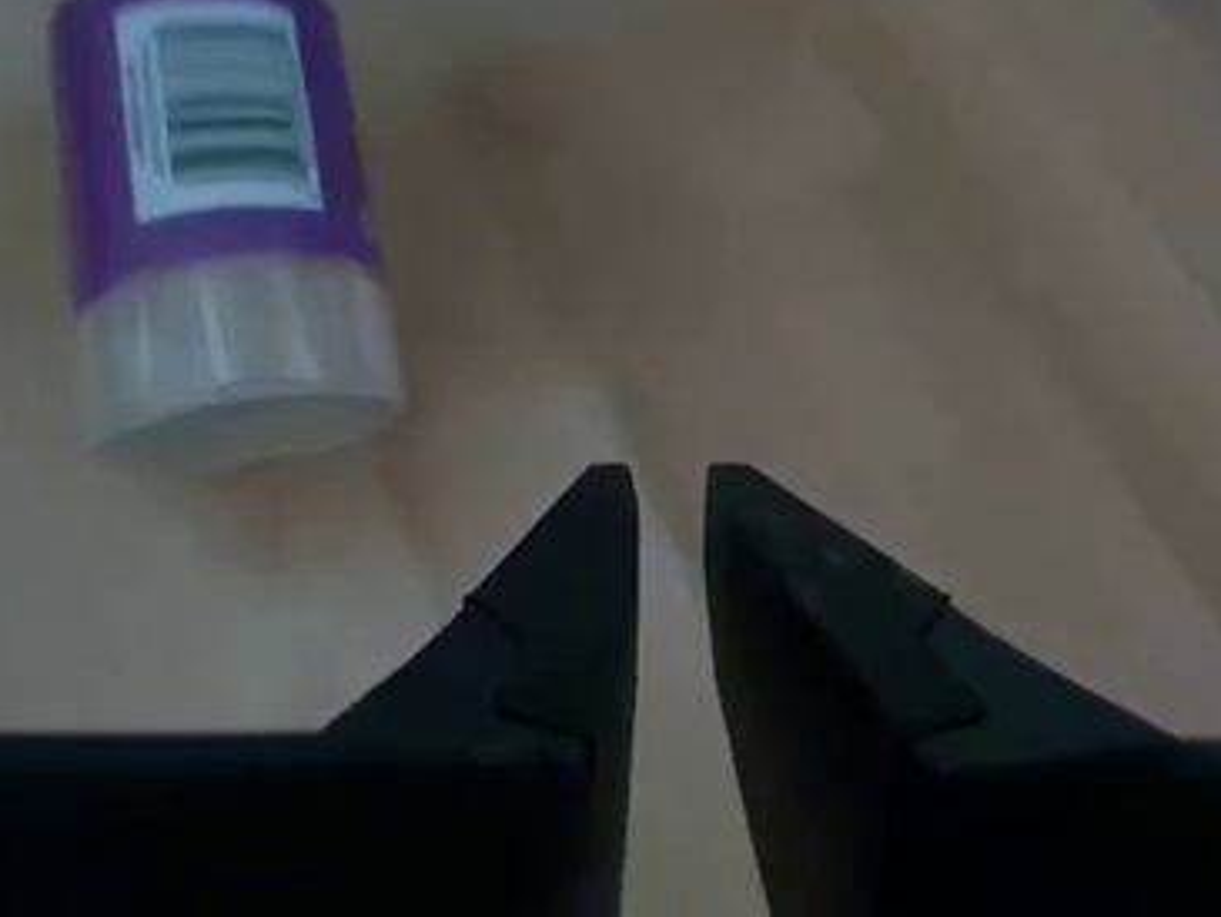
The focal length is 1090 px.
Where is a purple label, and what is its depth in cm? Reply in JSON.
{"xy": [212, 175], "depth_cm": 15.8}
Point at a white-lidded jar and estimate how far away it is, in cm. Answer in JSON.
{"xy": [235, 319], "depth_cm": 15.4}
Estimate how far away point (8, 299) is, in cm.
21.2
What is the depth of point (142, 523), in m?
0.196
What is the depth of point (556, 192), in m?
0.231
